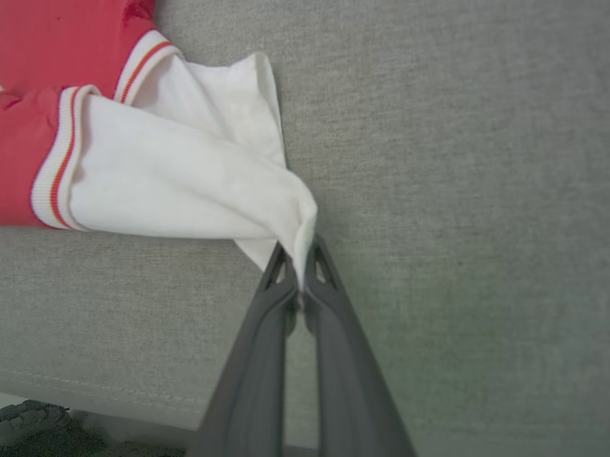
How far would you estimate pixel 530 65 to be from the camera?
11.7cm

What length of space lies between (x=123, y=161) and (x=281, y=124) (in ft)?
0.23

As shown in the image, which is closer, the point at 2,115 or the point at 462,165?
the point at 462,165

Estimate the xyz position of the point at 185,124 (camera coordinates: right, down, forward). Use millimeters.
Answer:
(-53, -46, 135)

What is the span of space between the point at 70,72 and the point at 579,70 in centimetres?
23.5

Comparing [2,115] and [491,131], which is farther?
[2,115]

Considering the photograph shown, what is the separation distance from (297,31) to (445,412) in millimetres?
171

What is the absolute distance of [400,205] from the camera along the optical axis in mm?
125

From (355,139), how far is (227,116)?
60mm

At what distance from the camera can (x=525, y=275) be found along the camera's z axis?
115mm

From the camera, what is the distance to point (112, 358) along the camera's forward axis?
153 mm

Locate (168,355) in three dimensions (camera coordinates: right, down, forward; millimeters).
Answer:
(-66, 61, 146)

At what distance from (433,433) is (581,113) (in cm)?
13.4

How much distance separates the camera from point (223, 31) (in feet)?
0.48

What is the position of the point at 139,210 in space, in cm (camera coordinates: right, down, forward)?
(-7.1, -0.8, 13.0)

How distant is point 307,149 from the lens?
0.14m

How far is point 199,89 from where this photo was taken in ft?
0.46

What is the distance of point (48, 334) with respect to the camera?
0.16 metres

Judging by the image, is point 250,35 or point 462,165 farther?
point 250,35

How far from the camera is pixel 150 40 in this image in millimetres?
142

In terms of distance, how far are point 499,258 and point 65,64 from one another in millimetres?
231
